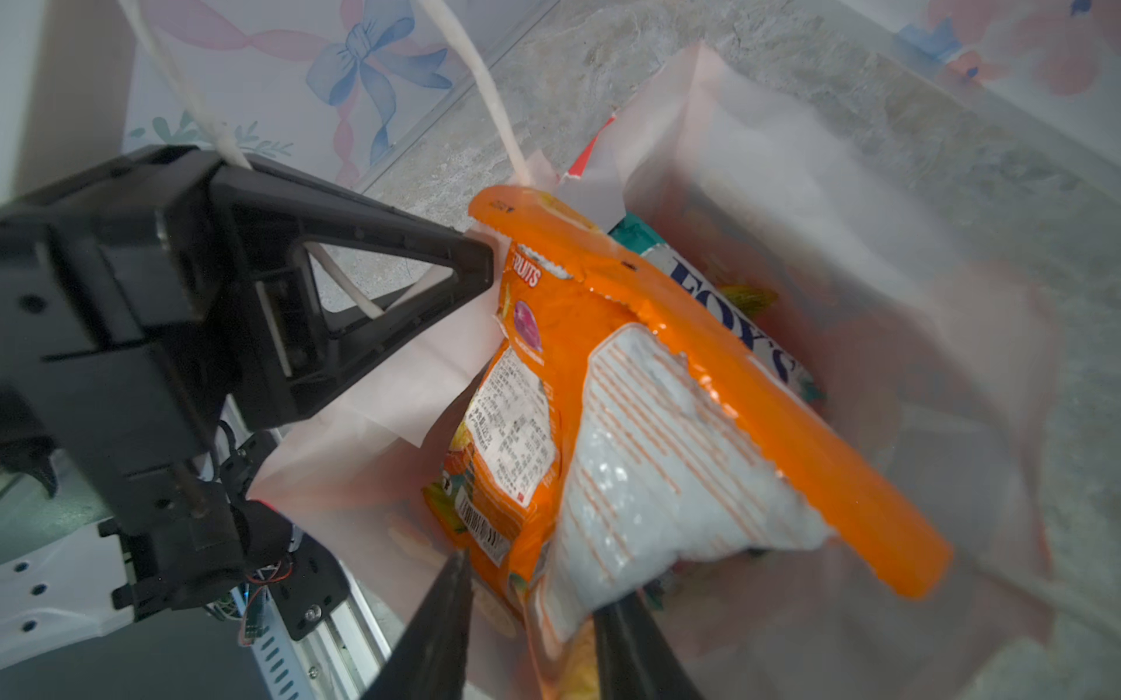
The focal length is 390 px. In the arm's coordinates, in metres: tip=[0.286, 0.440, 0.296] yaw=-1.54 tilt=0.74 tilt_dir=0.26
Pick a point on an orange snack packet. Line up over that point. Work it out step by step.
Orange snack packet: pixel (606, 363)
Going straight down, the gripper lands at: (588, 487)
Error right in the image ≈ 0.021 m
Error up in the image ≈ 0.043 m
Image right, in the arm's axes = (cos(yaw), sin(yaw)) = (cos(-1.54), sin(-1.54)) = (0.031, -1.000)
Image up, in the arm's axes = (-sin(yaw), cos(yaw)) = (1.000, 0.031)
Move = error right · image right + error up · image up = 0.021 · (0.031, -1.000) + 0.043 · (1.000, 0.031) = (0.044, -0.020) m
Goal = tip + move = (0.286, 0.440) + (0.044, -0.020) = (0.330, 0.420) m
Length of the move = √(0.044² + (-0.020)²) = 0.048 m
Already lined up (within 0.02 m)? 0.048 ≥ 0.02, so no
